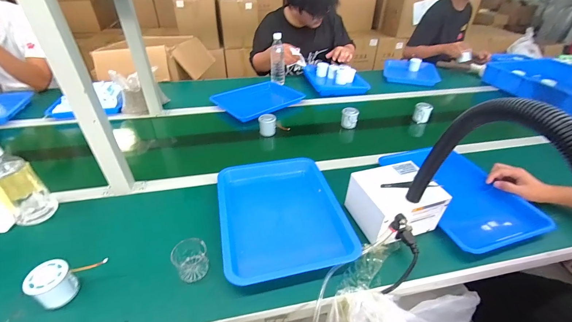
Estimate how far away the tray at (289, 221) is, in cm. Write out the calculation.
Opposite edges: (223, 271), (360, 241)
True span ≈ 32.0 cm
Span in pixels = √((360 - 223)² + (271 - 241)²) = 140 px
Focal length ≈ 270 px
Depth = focal length · true span / span in pixels = 270 · 32.0 / 140 = 61.7 cm
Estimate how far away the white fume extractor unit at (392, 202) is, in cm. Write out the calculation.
Opposite edges: (350, 214), (449, 194)
True span ≈ 22.3 cm
Span in pixels = √((449 - 350)² + (214 - 194)²) = 101 px
Depth = focal length · true span / span in pixels = 270 · 22.3 / 101 = 59.6 cm
